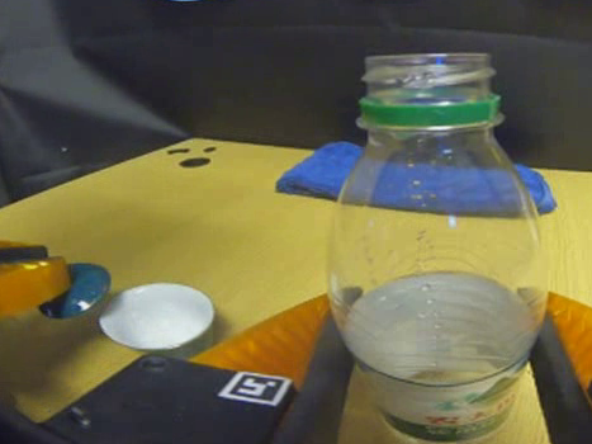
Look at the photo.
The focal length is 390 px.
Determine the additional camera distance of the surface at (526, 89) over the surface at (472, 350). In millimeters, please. Something like 328 millimetres.
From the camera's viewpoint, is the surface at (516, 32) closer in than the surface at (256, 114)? Yes
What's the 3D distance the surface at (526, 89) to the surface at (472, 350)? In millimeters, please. ~485 millimetres
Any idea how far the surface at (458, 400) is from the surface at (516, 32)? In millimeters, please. Around 492 millimetres, point to point.
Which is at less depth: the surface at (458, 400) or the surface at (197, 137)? The surface at (458, 400) is nearer.
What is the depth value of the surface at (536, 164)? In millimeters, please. It's about 490 millimetres away.
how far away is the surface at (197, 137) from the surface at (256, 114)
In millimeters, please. Estimated: 176 millimetres.
